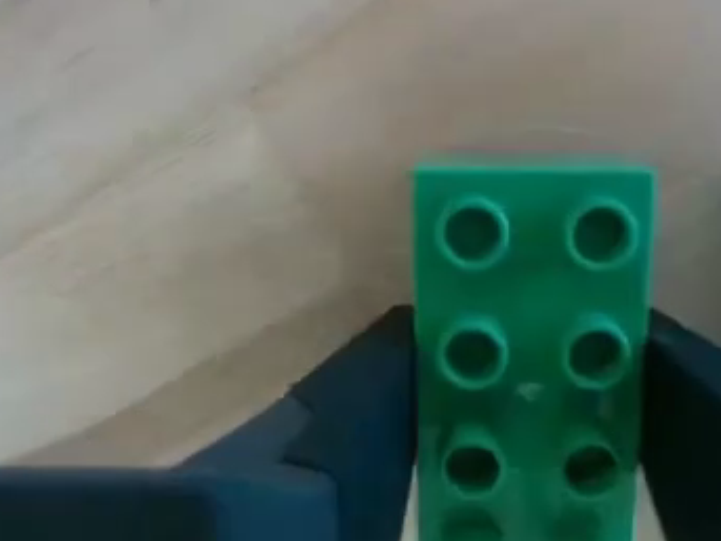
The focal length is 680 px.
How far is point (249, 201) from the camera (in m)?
0.109
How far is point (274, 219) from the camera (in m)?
0.109
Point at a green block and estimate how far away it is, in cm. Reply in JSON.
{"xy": [532, 232], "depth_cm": 8.8}
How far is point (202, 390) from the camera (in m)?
0.114
